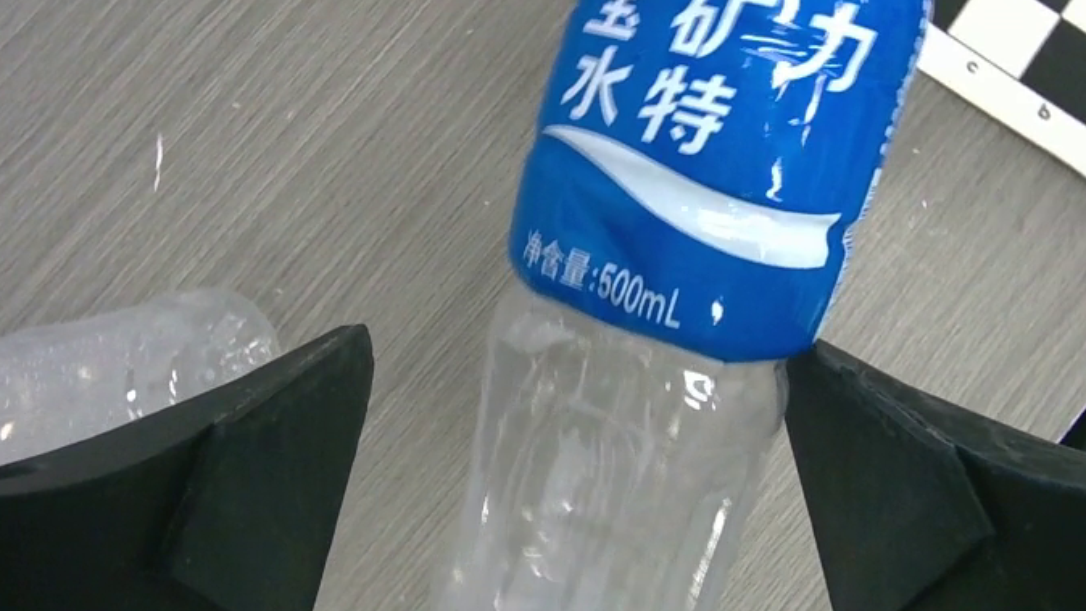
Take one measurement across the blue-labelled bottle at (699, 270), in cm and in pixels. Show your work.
Real span ≈ 5.6 cm
Endpoints: (515, 210), (826, 313)
Apparent span = √((826 − 515)² + (313 − 210)²) = 328 px
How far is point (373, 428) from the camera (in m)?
0.292
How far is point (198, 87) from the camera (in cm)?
30.8
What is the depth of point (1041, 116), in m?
0.305
